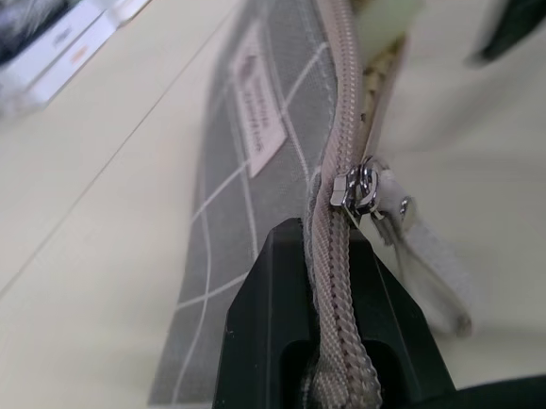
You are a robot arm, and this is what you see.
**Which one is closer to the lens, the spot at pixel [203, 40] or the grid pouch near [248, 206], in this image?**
the grid pouch near [248, 206]

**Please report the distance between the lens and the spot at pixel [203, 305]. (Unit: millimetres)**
approx. 133 millimetres

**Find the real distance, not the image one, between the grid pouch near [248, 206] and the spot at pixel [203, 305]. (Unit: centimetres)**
approx. 3.9 centimetres

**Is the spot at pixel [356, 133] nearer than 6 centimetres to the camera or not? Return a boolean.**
false

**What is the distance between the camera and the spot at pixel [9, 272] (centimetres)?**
approx. 23.6 centimetres

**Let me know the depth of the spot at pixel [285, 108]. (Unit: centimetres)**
approx. 11.5 centimetres

